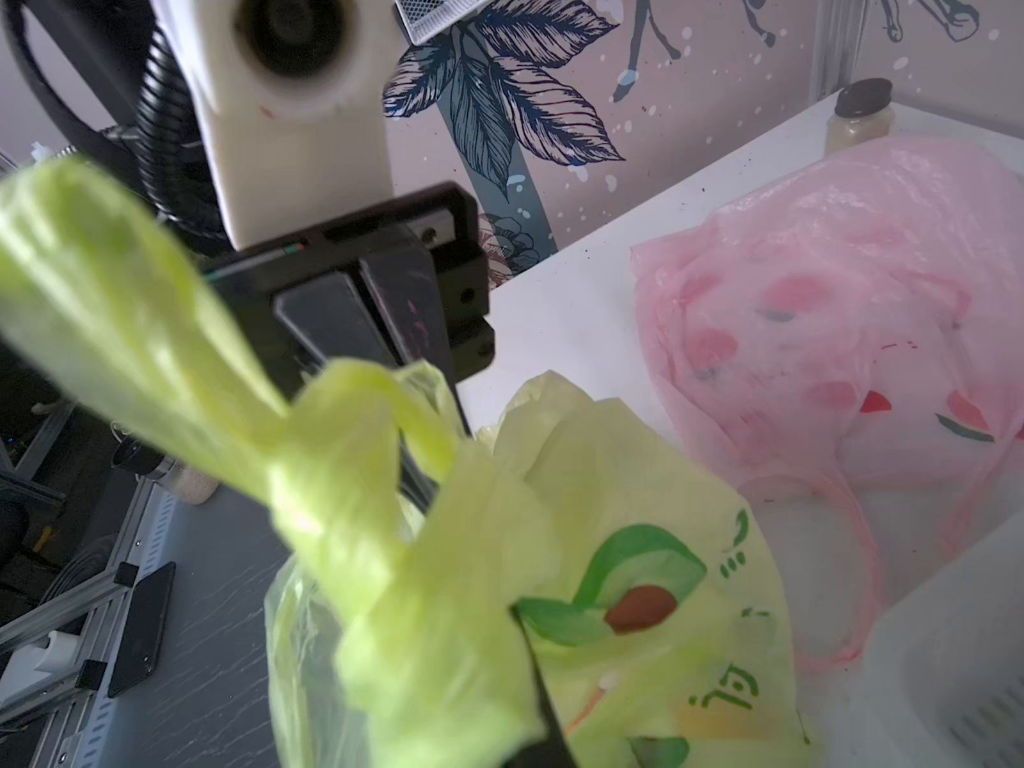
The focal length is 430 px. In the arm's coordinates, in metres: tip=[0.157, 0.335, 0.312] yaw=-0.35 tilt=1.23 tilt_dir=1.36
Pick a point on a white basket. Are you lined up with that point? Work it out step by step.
White basket: at (977, 683)
Spot straight below the gripper: (644, 744)
Offset right in the picture: about 0.197 m
Offset up in the picture: about 0.021 m
Picture right, in the arm's axes = (cos(yaw), sin(yaw)) = (cos(-0.35), sin(-0.35)) = (0.939, -0.343)
Picture up, in the arm's axes = (-sin(yaw), cos(yaw)) = (0.343, 0.939)
Move = offset right * picture right + offset up * picture up = 0.197 * (0.939, -0.343) + 0.021 * (0.343, 0.939) = (0.192, -0.048) m
New position = tip + move = (0.157, 0.335) + (0.192, -0.048) = (0.349, 0.287) m
Length of the move = sqrt(0.192^2 + (-0.048)^2) = 0.198 m
Lined up (within 0.02 m)? 0.198 >= 0.02, so no
